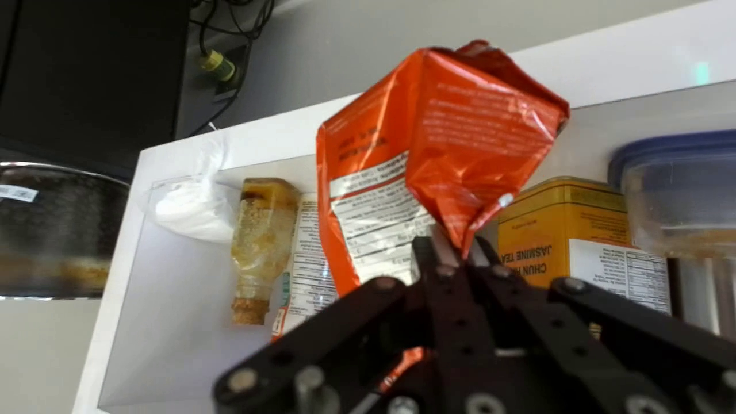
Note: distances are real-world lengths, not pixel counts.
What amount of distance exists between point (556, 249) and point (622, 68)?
0.370 ft

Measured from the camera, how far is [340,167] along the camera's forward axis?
168 millimetres

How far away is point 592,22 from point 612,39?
298mm

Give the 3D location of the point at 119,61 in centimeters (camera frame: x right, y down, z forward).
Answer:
(-28.0, -16.5, 47.7)

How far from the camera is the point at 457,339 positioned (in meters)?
0.09

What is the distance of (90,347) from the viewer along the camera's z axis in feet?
1.29

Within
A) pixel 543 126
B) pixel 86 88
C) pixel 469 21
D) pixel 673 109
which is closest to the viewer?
pixel 543 126

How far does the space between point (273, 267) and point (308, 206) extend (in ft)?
0.21

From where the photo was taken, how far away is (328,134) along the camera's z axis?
6.82 inches

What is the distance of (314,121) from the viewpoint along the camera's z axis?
306mm

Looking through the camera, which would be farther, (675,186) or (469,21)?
(469,21)

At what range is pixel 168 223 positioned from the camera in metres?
0.40

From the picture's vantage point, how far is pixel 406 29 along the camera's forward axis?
595 mm

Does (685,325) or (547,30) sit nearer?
(685,325)

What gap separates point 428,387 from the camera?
0.09 meters

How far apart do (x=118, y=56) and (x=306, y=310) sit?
365 mm

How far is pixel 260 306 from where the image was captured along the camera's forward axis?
1.119 ft

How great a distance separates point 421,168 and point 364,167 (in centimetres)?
2.8

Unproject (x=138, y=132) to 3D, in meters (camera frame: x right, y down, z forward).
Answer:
(-0.259, -0.085, 0.478)

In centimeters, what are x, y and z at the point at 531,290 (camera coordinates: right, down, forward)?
(4.7, 2.4, 12.1)

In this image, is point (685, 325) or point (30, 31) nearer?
point (685, 325)

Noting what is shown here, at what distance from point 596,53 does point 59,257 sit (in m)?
0.48

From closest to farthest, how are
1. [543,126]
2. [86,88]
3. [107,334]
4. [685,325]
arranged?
[685,325] < [543,126] < [107,334] < [86,88]
